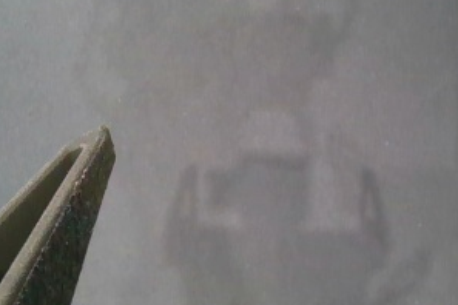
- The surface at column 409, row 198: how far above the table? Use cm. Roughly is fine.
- 0 cm
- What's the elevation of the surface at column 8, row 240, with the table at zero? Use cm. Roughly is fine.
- 21 cm
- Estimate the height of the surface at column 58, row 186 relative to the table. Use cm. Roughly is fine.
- 20 cm
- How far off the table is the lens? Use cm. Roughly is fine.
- 30 cm
